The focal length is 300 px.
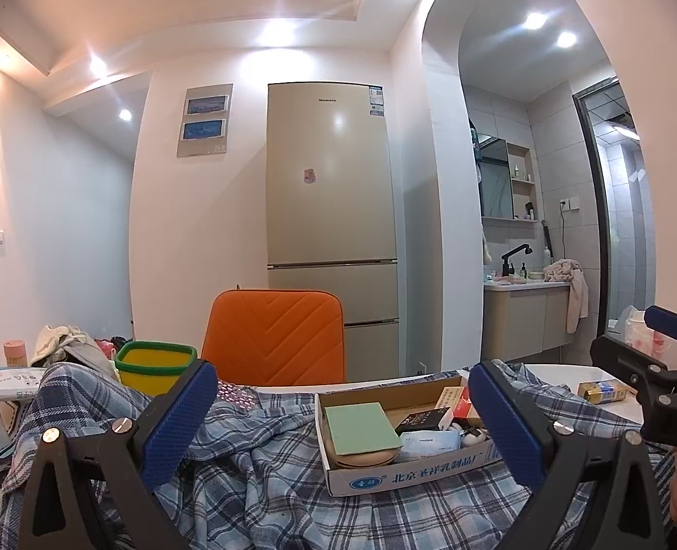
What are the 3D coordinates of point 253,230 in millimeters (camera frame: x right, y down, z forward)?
(-473, -246, 1609)

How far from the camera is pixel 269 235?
1.129 m

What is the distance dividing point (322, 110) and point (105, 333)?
10.169ft

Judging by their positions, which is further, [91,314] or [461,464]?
[91,314]

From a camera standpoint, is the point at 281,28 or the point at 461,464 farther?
the point at 281,28

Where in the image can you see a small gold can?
[602, 391]

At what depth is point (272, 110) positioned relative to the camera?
1.109 metres

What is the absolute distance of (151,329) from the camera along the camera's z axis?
5.022 ft

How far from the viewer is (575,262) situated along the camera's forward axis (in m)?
1.493

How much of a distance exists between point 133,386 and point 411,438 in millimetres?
400

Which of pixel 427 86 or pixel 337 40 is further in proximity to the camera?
pixel 337 40

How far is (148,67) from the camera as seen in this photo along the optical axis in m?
1.435

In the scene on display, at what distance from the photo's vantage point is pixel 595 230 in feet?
4.669

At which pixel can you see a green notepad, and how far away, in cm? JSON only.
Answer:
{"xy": [359, 430], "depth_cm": 29.9}

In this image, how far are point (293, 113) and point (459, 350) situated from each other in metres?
1.334

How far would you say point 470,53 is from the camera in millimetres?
1452

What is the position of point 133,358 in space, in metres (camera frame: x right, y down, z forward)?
(-0.353, 0.142, 0.410)

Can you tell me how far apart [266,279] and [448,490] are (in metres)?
1.499

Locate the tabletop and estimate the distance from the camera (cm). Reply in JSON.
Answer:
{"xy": [561, 374], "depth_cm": 46.2}

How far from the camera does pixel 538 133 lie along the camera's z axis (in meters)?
1.826
